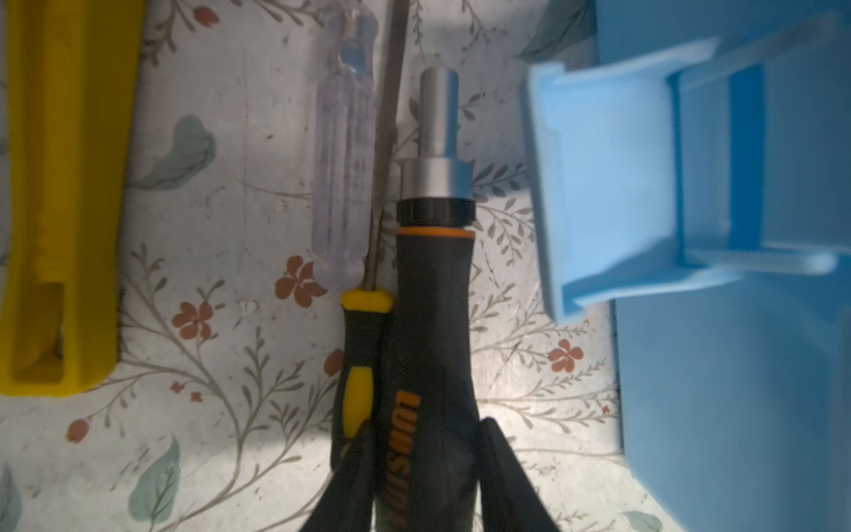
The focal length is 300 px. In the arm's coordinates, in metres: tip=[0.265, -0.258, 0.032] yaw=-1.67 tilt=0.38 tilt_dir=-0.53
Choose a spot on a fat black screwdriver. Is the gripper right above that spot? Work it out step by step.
Fat black screwdriver: pixel (432, 345)
Going straight down, the gripper lands at: (423, 439)
Error right in the picture ≈ 0.001 m
Error up in the picture ≈ 0.031 m
Picture right, in the arm's axes = (cos(yaw), sin(yaw)) = (cos(-1.67), sin(-1.67)) = (-0.099, -0.995)
Picture up, in the arm's axes = (-sin(yaw), cos(yaw)) = (0.995, -0.099)
Move = error right * picture right + error up * picture up = 0.001 * (-0.099, -0.995) + 0.031 * (0.995, -0.099) = (0.031, -0.004) m
New position = tip + move = (0.265, -0.258) + (0.031, -0.004) = (0.296, -0.262) m
Length of the move = sqrt(0.031^2 + (-0.004)^2) = 0.031 m
Lined up (within 0.02 m)? 0.031 >= 0.02, so no
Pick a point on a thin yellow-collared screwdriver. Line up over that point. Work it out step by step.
Thin yellow-collared screwdriver: pixel (357, 368)
Going straight down, the gripper lands at: (423, 439)
Error right in the picture ≈ -0.020 m
Error up in the picture ≈ 0.020 m
Picture right, in the arm's axes = (cos(yaw), sin(yaw)) = (cos(-1.67), sin(-1.67)) = (-0.099, -0.995)
Picture up, in the arm's axes = (-sin(yaw), cos(yaw)) = (0.995, -0.099)
Move = error right * picture right + error up * picture up = -0.020 * (-0.099, -0.995) + 0.020 * (0.995, -0.099) = (0.022, 0.018) m
New position = tip + move = (0.265, -0.258) + (0.022, 0.018) = (0.287, -0.240) m
Length of the move = sqrt(0.022^2 + 0.018^2) = 0.028 m
Lined up before the move (within 0.02 m)? 0.028 >= 0.02, so no
